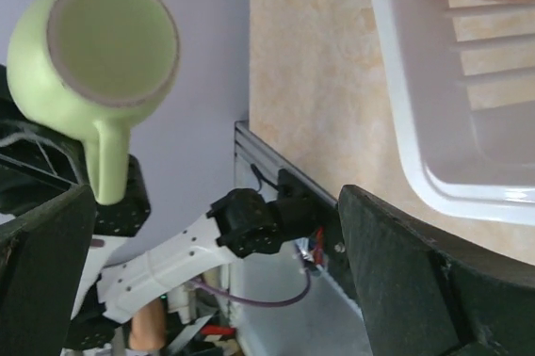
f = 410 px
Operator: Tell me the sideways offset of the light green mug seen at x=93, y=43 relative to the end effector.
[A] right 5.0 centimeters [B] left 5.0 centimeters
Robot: B
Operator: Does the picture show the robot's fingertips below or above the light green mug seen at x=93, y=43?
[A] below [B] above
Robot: A
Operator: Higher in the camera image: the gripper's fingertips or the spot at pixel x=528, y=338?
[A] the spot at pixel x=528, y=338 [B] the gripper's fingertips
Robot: B
